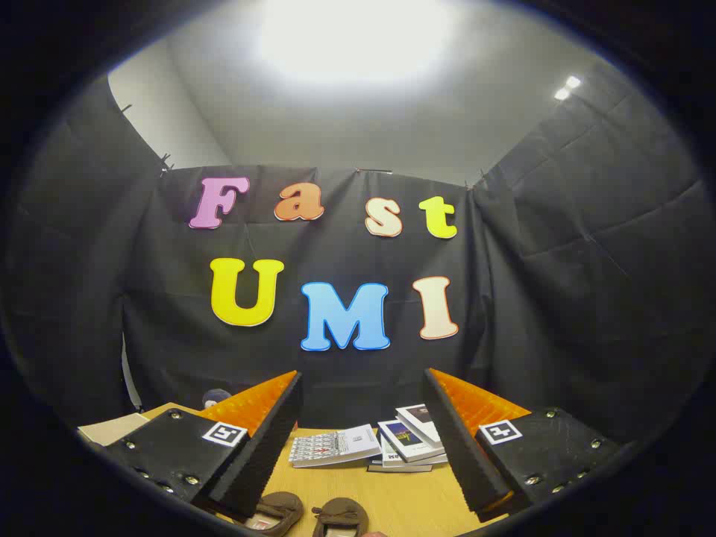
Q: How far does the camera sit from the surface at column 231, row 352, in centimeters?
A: 84.5 cm
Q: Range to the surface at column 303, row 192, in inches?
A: 45.1 in
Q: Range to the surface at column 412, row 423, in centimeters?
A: 52.3 cm
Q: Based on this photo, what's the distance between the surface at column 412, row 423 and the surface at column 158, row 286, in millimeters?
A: 1182 mm
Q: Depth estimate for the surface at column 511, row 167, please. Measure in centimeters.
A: 94.9 cm
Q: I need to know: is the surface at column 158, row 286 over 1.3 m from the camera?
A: No
